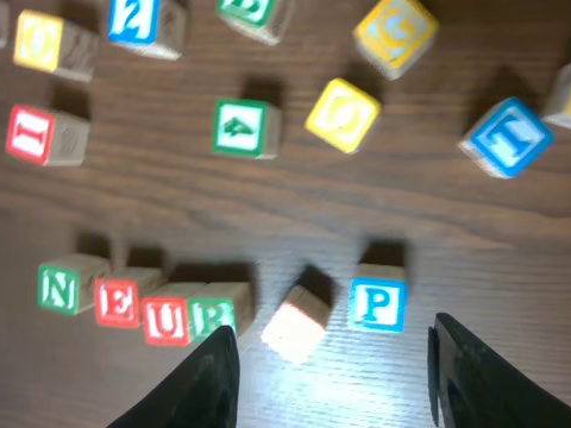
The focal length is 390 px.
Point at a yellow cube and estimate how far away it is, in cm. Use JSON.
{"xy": [345, 112], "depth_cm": 20.5}
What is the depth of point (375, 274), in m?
0.23
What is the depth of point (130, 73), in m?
0.26
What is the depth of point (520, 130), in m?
0.19
